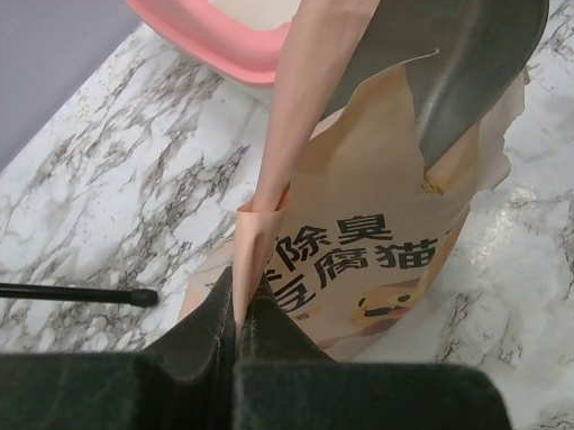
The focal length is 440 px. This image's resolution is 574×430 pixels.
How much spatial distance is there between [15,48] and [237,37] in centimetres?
36.6

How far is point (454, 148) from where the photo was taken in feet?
0.608

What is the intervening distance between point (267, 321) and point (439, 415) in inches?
2.69

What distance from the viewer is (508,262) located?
0.340 m

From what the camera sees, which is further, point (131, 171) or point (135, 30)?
point (135, 30)

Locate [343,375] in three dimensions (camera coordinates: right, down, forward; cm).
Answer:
(0.4, 1.2, 3.3)

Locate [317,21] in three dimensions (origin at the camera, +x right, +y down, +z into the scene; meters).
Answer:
(0.006, -0.038, 0.088)

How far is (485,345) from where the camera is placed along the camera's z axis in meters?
0.320

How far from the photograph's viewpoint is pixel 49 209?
54.3 cm

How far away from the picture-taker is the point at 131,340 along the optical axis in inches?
16.42

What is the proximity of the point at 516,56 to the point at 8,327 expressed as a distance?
541 millimetres

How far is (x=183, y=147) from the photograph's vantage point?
0.509 m

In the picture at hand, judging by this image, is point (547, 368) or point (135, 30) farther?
point (135, 30)

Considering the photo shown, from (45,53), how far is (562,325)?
67.0cm

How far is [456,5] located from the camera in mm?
164

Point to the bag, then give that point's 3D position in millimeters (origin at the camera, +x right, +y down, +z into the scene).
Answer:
(374, 254), at (39, 18, 197)

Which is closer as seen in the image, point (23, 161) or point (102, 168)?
point (102, 168)

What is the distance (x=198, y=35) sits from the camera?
1.411 feet
